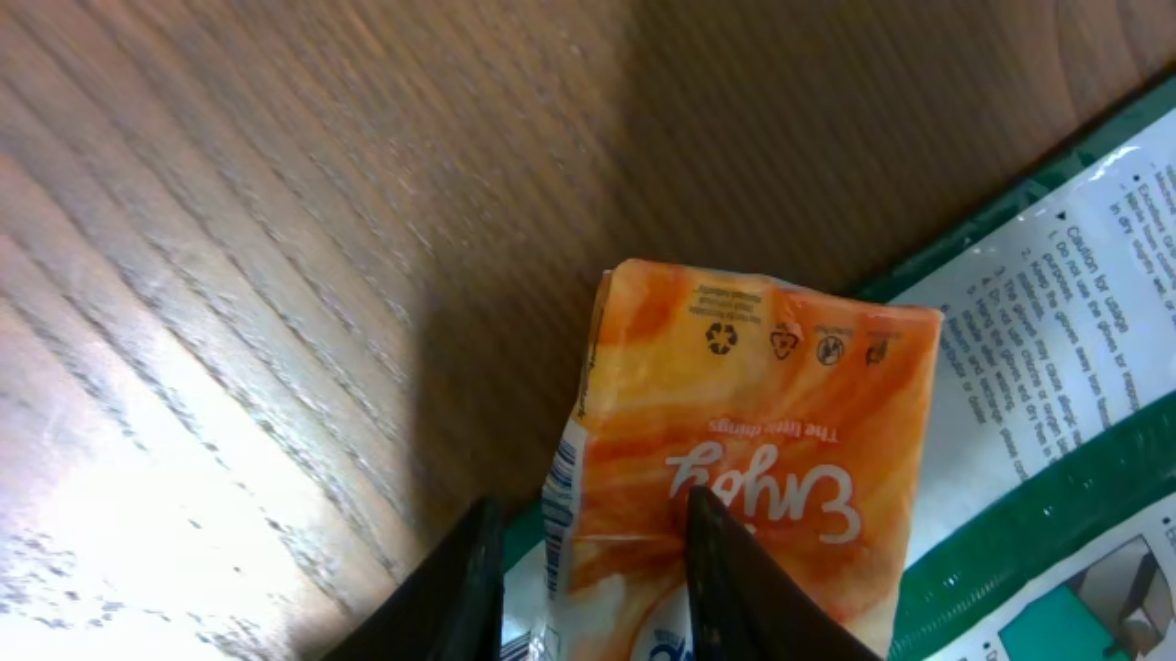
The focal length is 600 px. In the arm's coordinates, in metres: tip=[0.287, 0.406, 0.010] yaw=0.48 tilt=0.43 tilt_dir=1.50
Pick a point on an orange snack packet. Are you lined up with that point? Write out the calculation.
Orange snack packet: at (757, 379)
Spot straight below the gripper: (581, 546)
Offset right in the picture ≈ 0.022 m
Offset up in the picture ≈ 0.028 m
Picture right, in the arm's axes = (cos(yaw), sin(yaw)) = (cos(0.48), sin(0.48)) = (0.887, 0.462)
Picture up, in the arm's axes = (-sin(yaw), cos(yaw)) = (-0.462, 0.887)
Move = offset right × picture right + offset up × picture up = 0.022 × (0.887, 0.462) + 0.028 × (-0.462, 0.887) = (0.007, 0.035) m
New position = tip + move = (0.287, 0.406) + (0.007, 0.035) = (0.294, 0.441) m
Distance to move = √(0.007² + 0.035²) = 0.036 m
Lined up (within 0.02 m)? 0.036 ≥ 0.02, so no
